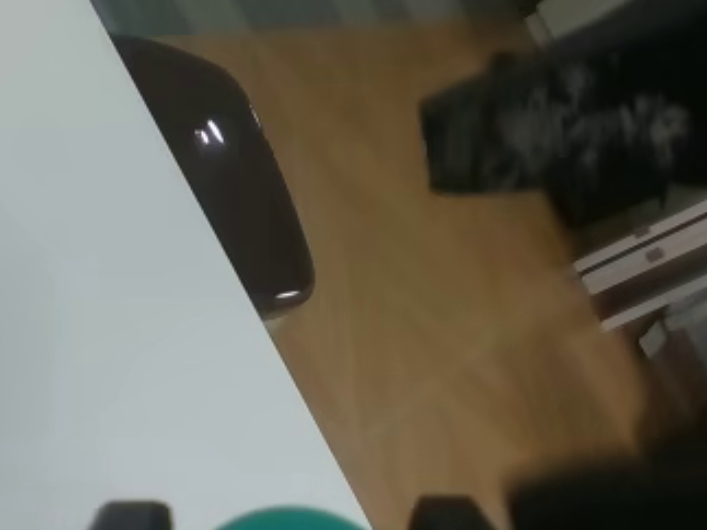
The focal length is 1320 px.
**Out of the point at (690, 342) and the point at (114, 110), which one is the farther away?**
the point at (690, 342)

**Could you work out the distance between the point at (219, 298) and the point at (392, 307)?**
1.93 m

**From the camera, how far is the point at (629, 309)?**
3.70 m

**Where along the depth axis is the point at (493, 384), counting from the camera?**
2.71 m

